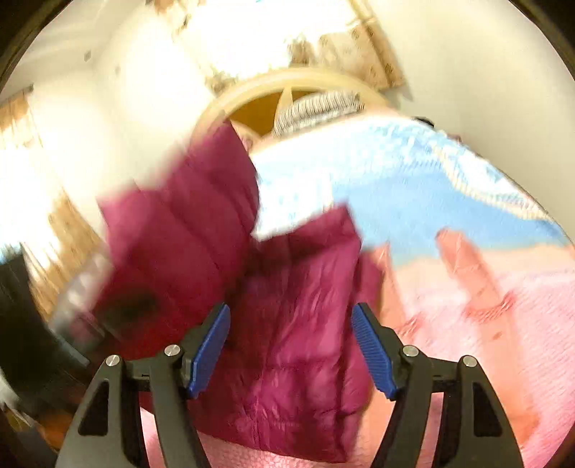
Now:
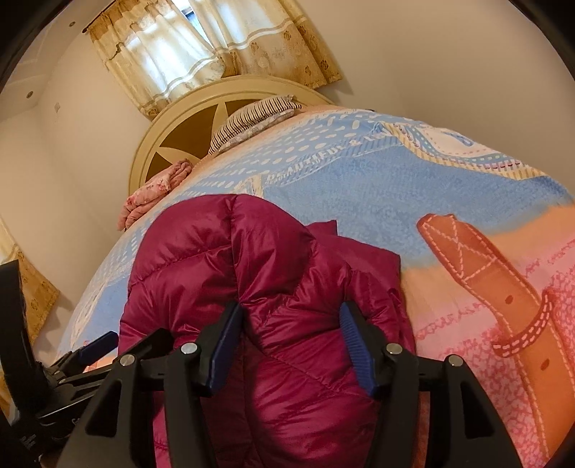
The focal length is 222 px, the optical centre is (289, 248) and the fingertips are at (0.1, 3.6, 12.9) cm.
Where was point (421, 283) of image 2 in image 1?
[426, 269]
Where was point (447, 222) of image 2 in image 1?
[456, 236]
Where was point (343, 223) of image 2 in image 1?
[387, 224]
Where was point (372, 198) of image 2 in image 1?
[412, 210]
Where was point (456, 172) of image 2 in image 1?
[476, 203]
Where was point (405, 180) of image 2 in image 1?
[438, 201]
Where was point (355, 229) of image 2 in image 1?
[394, 230]
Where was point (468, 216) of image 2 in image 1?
[472, 235]
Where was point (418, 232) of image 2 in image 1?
[434, 239]
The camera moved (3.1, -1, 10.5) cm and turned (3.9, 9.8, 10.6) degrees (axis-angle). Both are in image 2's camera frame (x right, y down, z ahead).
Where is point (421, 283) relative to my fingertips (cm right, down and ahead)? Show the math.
Same point in image 1: (426, 269)
Lens distortion: too large to triangulate
Depth: about 13.7 cm
Right of the camera: about 9.4 cm
Down from the camera: about 2.5 cm
Offset = (right, down, depth) - fingertips = (9.4, 2.5, 13.7) - (0.1, 3.6, 12.9) = (9.3, -1.1, 0.8) cm
Between the fingers? no
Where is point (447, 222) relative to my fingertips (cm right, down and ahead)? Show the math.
Same point in image 1: (456, 236)
Lens distortion: too large to triangulate
Depth: about 15.8 cm
Right of the camera: about 13.9 cm
Down from the camera: about -2.3 cm
Offset = (right, down, depth) - fingertips = (13.9, -2.3, 15.8) - (0.1, 3.6, 12.9) = (13.8, -5.9, 2.9) cm
Between the fingers? no
